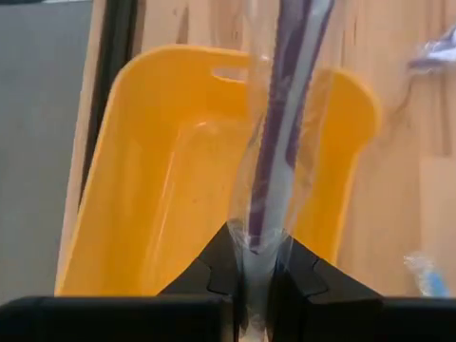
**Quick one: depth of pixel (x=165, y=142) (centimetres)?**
23.3

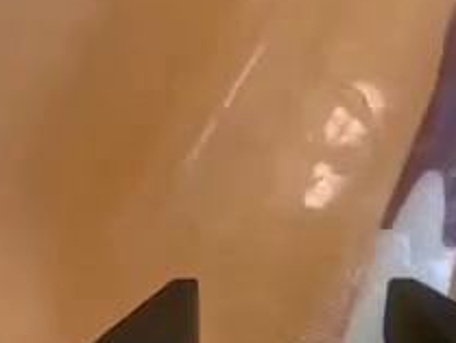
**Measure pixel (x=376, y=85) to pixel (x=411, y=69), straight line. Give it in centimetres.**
0.8

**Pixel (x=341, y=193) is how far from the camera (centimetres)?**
15.5

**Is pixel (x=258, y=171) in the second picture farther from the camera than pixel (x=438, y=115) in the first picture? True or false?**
False.

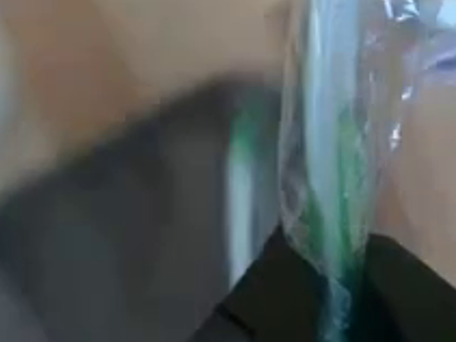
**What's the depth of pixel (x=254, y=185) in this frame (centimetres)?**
26.2

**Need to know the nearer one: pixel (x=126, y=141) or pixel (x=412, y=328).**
pixel (x=412, y=328)

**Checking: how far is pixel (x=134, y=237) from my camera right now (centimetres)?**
26.7

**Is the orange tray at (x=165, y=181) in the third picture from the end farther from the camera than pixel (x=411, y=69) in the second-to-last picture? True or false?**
True.

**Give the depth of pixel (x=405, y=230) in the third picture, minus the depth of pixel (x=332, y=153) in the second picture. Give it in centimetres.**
11.3

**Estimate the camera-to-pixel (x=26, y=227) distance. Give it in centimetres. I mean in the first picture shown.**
120.1

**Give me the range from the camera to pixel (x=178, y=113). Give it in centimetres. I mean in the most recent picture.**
25.5

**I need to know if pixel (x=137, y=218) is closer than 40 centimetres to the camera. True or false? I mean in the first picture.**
True.

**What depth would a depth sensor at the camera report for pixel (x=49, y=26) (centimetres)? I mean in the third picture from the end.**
134.8

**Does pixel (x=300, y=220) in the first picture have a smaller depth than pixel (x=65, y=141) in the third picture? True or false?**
True.

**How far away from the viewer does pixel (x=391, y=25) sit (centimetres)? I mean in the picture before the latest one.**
15.1

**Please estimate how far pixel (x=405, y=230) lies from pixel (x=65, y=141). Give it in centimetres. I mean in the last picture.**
13.1

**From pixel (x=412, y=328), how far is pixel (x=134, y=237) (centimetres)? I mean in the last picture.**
20.2

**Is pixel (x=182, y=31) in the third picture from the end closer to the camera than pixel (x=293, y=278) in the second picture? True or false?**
False.

